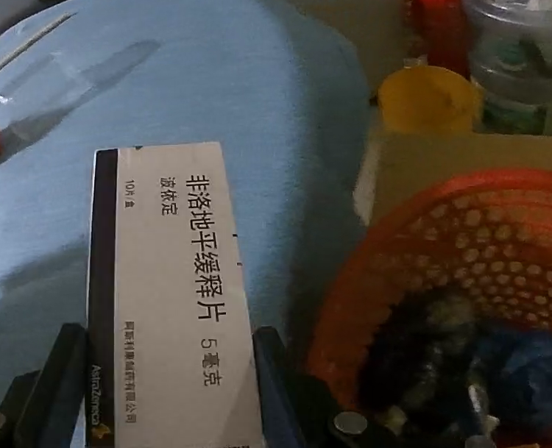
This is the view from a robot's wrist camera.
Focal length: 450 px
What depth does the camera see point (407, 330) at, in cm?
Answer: Close to 28 centimetres.
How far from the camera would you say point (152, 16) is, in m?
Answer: It's 0.44 metres away.
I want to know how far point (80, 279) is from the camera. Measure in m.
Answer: Depth: 0.23 metres.
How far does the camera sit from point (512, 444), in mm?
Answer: I'd estimate 245 millimetres.
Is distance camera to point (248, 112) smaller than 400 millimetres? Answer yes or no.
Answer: yes
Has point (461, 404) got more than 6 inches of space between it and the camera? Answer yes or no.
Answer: yes
